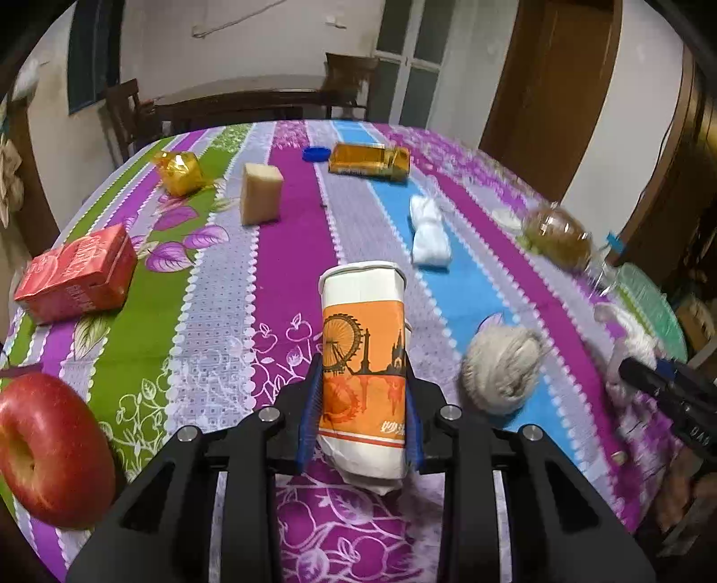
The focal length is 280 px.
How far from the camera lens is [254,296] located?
0.556ft

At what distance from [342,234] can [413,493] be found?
194mm

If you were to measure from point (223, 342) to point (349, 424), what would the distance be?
3.66 inches

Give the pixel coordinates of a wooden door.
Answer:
(551, 90)

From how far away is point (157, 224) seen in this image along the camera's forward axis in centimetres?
20.9

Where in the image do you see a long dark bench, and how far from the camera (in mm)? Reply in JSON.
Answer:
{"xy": [242, 101], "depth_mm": 814}

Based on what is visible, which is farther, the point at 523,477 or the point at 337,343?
the point at 337,343

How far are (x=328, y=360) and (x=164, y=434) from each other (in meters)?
0.098

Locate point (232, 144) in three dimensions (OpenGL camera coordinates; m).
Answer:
(-0.214, 0.252, -0.369)

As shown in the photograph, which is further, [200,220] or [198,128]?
[198,128]

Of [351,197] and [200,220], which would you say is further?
[351,197]

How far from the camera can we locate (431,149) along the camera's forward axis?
1.510 feet

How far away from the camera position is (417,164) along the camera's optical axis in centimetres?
37.9

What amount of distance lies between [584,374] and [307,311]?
21.7 cm

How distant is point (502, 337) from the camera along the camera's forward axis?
0.118 m

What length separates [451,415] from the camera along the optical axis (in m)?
0.075

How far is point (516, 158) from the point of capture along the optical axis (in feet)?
5.609

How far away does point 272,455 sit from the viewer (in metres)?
0.064

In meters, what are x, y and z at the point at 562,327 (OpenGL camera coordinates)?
(0.172, -0.026, -0.190)
